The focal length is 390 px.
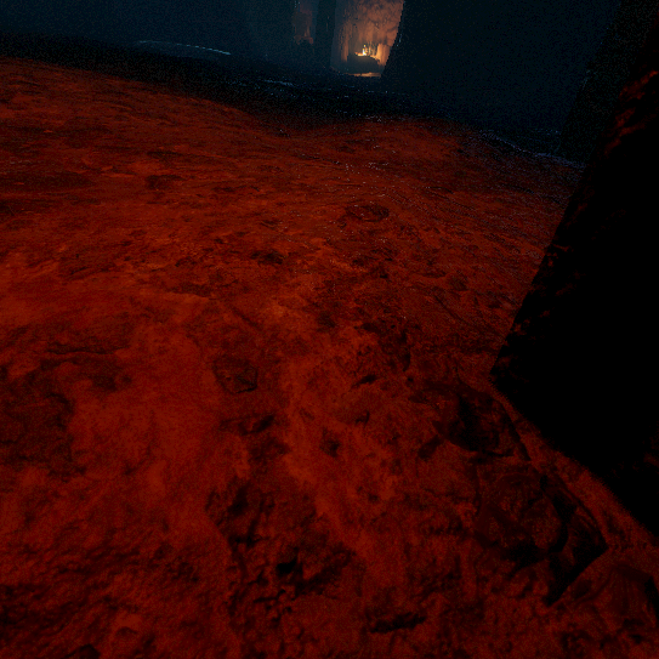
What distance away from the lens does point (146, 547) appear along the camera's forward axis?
44 cm

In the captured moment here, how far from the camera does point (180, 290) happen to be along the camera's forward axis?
31.5 inches

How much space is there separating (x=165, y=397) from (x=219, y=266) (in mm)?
403

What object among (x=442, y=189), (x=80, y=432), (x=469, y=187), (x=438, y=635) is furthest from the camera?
(x=469, y=187)

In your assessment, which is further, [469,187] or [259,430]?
[469,187]

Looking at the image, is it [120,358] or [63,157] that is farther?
[63,157]

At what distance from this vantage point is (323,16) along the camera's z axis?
13.0m

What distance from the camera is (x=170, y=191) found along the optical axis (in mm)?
1445

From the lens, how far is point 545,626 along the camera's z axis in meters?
0.41

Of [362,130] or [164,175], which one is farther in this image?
[362,130]

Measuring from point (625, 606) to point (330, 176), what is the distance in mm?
1738

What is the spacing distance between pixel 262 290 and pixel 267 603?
590 mm

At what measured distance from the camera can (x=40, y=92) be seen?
7.90 feet

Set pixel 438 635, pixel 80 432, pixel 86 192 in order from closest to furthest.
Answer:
pixel 438 635
pixel 80 432
pixel 86 192

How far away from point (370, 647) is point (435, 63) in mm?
9468

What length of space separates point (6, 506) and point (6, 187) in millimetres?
1235

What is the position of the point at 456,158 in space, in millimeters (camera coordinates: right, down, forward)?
(895, -1185, 2730)

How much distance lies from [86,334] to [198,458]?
0.30m

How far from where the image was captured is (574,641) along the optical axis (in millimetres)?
418

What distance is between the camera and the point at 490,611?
0.43 meters

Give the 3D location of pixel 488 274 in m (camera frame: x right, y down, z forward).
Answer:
(0.51, -0.17, 1.22)

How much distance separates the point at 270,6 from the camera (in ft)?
39.3

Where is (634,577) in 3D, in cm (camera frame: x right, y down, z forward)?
(41, 34, 48)
